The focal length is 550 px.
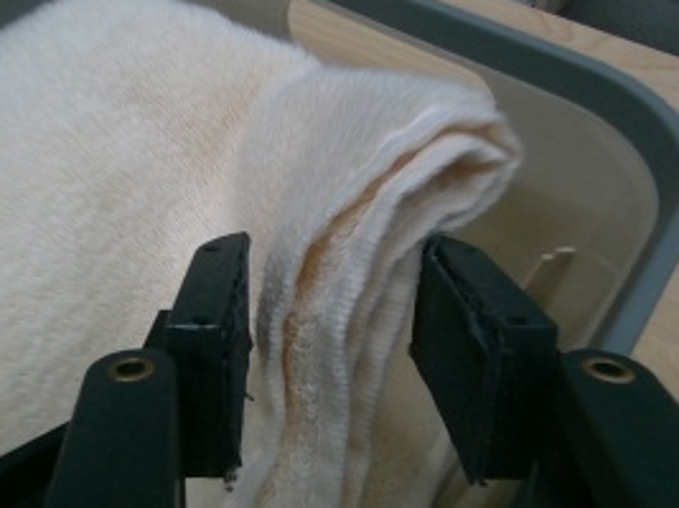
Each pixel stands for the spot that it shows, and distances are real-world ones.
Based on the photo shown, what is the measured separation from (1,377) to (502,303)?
0.285 feet

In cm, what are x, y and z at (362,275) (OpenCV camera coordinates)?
(0.4, 0.4, 9.4)

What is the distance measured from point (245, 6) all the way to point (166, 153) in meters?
0.09

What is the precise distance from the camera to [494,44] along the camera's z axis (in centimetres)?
15.4

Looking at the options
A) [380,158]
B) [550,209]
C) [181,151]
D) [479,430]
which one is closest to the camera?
[479,430]

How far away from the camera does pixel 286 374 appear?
0.10 meters

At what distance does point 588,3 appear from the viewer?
4.620 ft

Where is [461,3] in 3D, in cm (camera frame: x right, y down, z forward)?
(7.1, -14.6, 32.7)

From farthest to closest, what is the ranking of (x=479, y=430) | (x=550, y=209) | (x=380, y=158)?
(x=550, y=209) → (x=380, y=158) → (x=479, y=430)

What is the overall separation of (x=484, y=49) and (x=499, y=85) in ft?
0.04

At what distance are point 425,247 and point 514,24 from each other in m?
0.26

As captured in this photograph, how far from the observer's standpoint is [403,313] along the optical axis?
102 millimetres

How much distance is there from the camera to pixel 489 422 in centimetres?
7.4

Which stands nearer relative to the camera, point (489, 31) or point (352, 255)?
point (352, 255)

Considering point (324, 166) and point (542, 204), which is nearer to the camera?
point (324, 166)

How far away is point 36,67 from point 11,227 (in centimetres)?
6.7

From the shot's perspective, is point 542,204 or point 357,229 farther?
point 542,204

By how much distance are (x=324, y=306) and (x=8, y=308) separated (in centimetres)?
6.2

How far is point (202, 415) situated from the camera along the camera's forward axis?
7.1 cm

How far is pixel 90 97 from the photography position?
152 mm

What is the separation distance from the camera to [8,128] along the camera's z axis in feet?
0.45

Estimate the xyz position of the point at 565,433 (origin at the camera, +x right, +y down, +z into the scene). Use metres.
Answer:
(0.026, 0.020, 0.066)

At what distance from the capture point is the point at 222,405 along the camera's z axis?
0.235 feet
